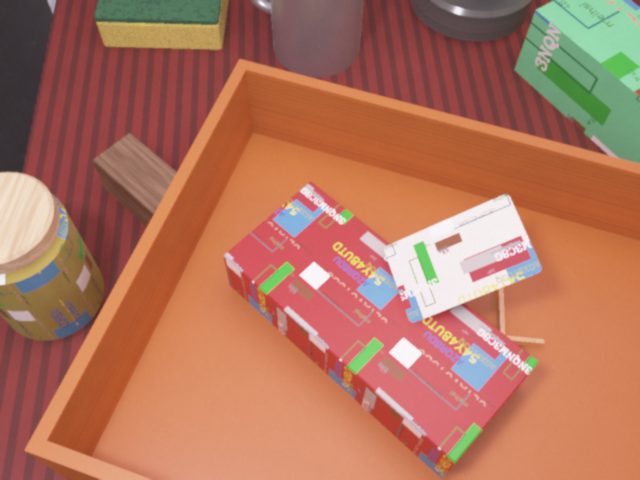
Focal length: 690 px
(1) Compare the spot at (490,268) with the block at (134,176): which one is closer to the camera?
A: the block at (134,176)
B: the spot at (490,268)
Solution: B
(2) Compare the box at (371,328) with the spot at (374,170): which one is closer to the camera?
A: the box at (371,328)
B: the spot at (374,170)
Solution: A
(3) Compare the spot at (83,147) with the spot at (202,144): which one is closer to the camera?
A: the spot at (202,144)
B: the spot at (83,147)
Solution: A
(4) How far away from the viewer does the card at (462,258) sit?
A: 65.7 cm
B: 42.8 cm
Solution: B
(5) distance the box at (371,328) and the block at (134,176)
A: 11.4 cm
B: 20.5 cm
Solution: B
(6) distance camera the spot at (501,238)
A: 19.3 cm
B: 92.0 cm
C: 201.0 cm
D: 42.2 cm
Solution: D
